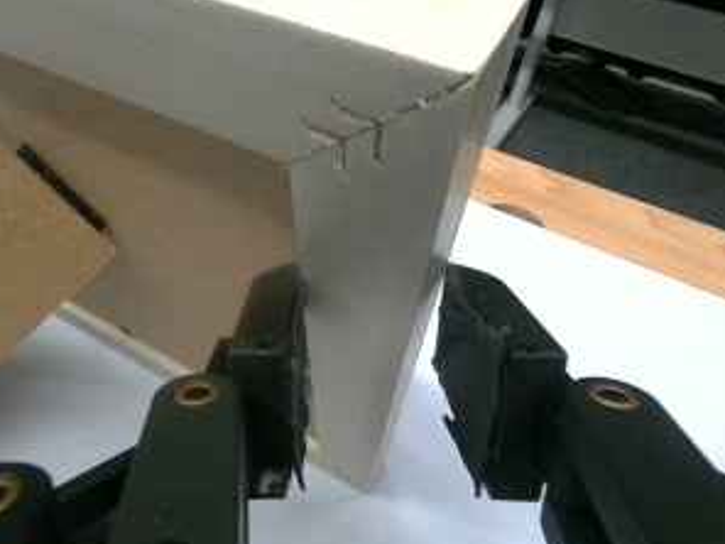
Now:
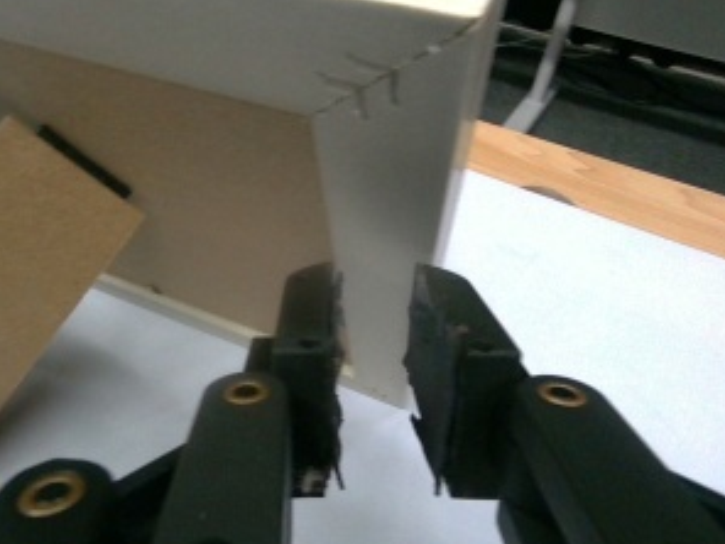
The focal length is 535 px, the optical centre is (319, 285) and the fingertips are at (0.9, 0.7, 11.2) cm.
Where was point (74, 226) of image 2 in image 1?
[43, 249]
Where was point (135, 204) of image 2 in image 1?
[109, 238]
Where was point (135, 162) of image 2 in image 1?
[113, 194]
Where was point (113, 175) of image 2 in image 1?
[90, 205]
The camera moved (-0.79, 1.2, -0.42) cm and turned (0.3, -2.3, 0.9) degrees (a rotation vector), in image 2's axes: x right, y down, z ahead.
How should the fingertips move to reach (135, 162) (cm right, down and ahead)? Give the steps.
Same point in image 1: (113, 194)
Lens distortion: small
With the camera's turn undone = (113, 194) rotated by (-0.3, 2.3, -0.9) degrees = (136, 201)
Shift in y = 201 - 162 = 39 px
Pixels from centre = 201 - 285 = -84 px
Depth = (focal length * move down - pixels from centre * move ahead) / shift = (535 * 1.2 - (-84) * (-0.42)) / 39 = (642 - 35.28) / 39 = 606.72 / 39 = 15.6 cm
Right of the camera = (x - centre x) * depth / focal length = (135 - 319) * 15.6 / 535 = -5.4 cm
Down from the camera = (y - centre y) * depth / focal length = (162 - 285) * 15.6 / 535 = -3.6 cm
From the fingertips = (right, down, depth) - fingertips = (-5.4, -3.6, 15.6) - (0.9, 0.7, 11.2) = (-6.3, -4.3, 4.4) cm
If I closed now, would that point be between the fingertips? no
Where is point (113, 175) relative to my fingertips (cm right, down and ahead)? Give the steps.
Same point in image 1: (90, 205)
Lens distortion: small
With the camera's turn undone = (90, 205) rotated by (-0.3, 2.3, -0.9) degrees = (114, 213)
Shift in y = 213 - 175 = 38 px
Pixels from centre = 213 - 285 = -72 px
Depth = (focal length * move down - pixels from centre * move ahead) / shift = (535 * 1.2 - (-72) * (-0.42)) / 38 = (642 - 30.24) / 38 = 611.76 / 38 = 16.1 cm
Right of the camera = (x - centre x) * depth / focal length = (113 - 319) * 16.1 / 535 = -6.2 cm
Down from the camera = (y - centre y) * depth / focal length = (175 - 285) * 16.1 / 535 = -3.3 cm
From the fingertips = (right, down, depth) - fingertips = (-6.2, -3.3, 16.1) - (0.9, 0.7, 11.2) = (-7.1, -4.0, 4.9) cm
If I closed now, would that point be between the fingertips? no
